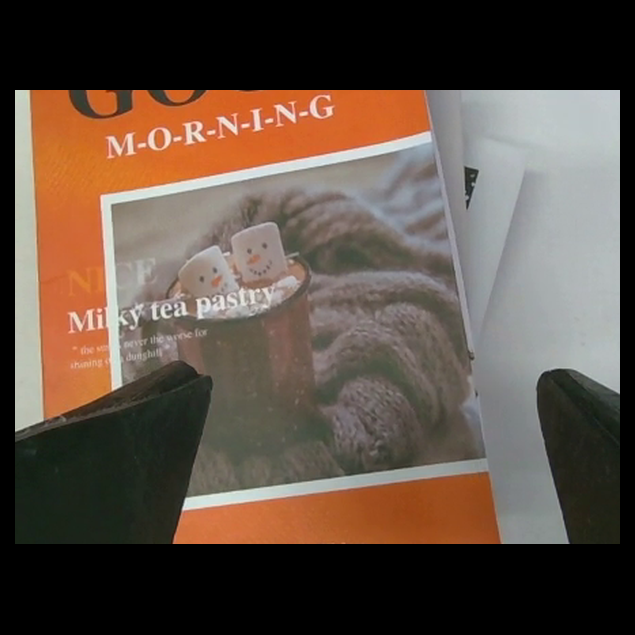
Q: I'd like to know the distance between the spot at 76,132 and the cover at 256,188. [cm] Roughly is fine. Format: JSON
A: {"value_cm": 9}
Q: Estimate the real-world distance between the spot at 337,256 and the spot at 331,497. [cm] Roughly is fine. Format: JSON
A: {"value_cm": 9}
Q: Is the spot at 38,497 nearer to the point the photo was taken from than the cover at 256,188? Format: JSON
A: {"value": true}
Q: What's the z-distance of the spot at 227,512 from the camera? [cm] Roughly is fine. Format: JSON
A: {"value_cm": 23}
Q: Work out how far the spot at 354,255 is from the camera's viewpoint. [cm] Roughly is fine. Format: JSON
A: {"value_cm": 23}
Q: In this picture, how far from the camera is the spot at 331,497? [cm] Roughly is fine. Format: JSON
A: {"value_cm": 22}
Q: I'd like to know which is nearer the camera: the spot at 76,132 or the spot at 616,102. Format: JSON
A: {"value": "spot at 76,132"}
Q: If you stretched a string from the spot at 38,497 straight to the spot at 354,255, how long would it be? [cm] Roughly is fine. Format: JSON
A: {"value_cm": 17}
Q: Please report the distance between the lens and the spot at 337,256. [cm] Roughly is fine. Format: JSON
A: {"value_cm": 24}
